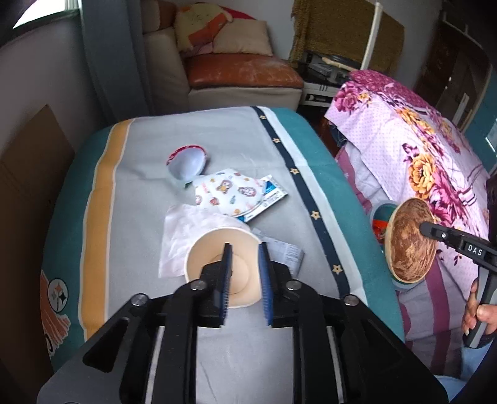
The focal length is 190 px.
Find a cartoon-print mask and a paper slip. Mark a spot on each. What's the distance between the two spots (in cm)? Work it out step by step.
Cartoon-print mask: pixel (226, 192), depth ~ 27.4 cm
Paper slip: pixel (288, 255), depth ~ 23.4 cm
Gap across the image ~ 11.6 cm
Depth gap = 27.4 - 23.4 = 4.0 cm
Distance = sqrt(gap across the image**2 + depth gap**2) = sqrt(11.6**2 + 4.0**2) = 12.3 cm
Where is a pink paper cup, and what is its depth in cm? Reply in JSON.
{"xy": [205, 255], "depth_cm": 15.2}
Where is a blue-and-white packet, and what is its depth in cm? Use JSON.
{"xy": [274, 192], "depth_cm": 28.8}
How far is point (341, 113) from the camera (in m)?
0.611
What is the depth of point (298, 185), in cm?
31.1
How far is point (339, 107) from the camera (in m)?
0.608
